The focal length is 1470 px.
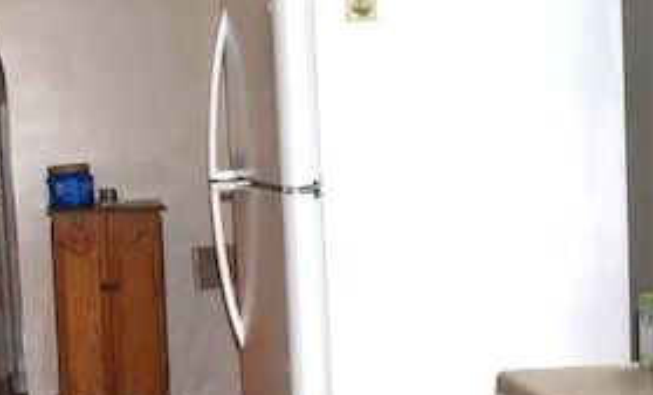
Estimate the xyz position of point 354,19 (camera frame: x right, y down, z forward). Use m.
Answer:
(0.06, -0.39, 3.29)

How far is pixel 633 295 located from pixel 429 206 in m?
0.66

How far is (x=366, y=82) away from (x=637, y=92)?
74 centimetres

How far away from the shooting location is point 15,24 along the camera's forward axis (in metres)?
5.80

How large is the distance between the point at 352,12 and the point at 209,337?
9.61 ft

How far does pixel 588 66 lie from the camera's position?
11.2ft

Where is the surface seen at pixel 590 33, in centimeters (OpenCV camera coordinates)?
(59, -37, 341)

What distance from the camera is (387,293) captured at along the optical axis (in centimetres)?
335

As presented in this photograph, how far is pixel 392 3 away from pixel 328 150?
35 cm

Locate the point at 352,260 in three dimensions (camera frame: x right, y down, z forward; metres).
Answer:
(0.06, 0.14, 3.32)

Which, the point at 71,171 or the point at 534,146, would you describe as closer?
the point at 534,146

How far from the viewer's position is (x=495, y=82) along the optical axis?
338cm

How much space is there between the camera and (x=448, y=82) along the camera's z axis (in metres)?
3.36

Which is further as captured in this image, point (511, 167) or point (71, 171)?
point (71, 171)

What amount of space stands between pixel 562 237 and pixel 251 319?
0.85 meters

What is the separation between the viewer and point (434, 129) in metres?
3.36

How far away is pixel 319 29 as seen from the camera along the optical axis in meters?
3.27

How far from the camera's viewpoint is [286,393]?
11.4 feet

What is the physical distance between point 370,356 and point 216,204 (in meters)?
0.62

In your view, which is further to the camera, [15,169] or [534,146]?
[15,169]

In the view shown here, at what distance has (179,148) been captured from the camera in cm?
595
